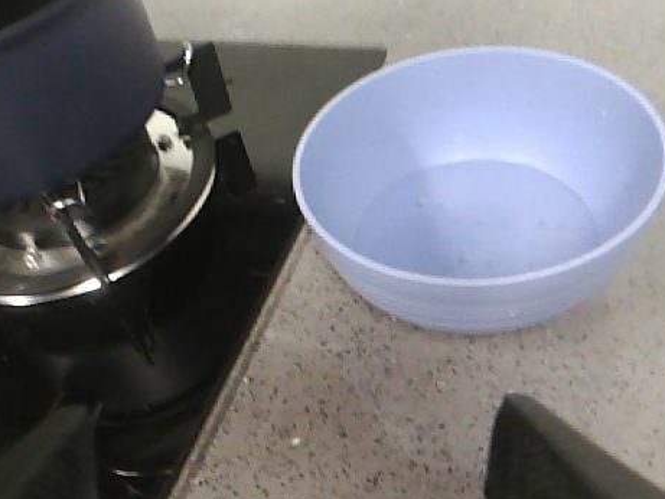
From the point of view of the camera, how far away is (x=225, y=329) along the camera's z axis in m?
0.341

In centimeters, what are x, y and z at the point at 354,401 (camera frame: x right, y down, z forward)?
(0.9, 6.6, 30.5)

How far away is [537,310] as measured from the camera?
265 millimetres

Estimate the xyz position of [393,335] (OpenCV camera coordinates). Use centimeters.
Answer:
(2.8, 4.0, 32.6)

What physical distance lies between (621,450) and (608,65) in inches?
10.02

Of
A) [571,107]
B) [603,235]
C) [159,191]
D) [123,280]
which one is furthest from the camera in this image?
[159,191]

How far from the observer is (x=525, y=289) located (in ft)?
0.816

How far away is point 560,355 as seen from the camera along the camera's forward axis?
0.306 meters

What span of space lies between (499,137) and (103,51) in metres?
0.196

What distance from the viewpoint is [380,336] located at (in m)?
0.326

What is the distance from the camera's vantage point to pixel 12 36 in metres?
0.280

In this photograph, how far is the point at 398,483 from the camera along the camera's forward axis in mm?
278

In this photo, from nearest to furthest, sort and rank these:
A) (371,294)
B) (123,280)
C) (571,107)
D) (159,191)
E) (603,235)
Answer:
(371,294)
(603,235)
(571,107)
(123,280)
(159,191)

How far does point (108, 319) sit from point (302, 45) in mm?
255

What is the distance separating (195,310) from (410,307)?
0.418 ft

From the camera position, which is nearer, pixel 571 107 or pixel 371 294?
pixel 371 294

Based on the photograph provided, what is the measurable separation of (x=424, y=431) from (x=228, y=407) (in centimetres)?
8.7

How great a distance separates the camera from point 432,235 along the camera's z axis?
1.157 ft

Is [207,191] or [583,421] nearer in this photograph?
[583,421]

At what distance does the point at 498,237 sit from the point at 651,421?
10.6 centimetres

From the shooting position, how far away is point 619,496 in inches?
3.29

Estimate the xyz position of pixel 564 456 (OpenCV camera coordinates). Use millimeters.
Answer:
(30, 27, 93)

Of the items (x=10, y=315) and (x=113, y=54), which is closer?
(x=113, y=54)
